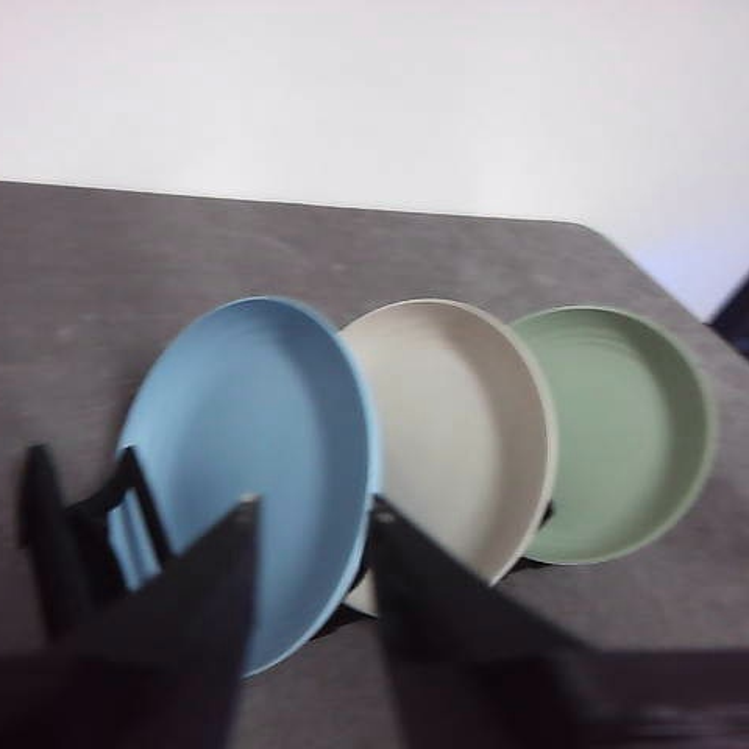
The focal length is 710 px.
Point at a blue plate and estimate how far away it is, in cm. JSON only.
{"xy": [256, 404], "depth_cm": 41.7}
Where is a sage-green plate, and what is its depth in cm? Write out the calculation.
Pixel: (631, 394)
Edge pixels: (610, 307), (625, 553)
Size in the image = √((625 - 610)² + (553 - 307)²) = 246 px
Physical size ≈ 18.5 cm
Distance = focal length × physical size / size in the image = 710 × 18.5 / 246 = 53.4 cm
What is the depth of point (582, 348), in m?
0.56
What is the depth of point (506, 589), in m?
0.54
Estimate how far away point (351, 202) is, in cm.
91.6
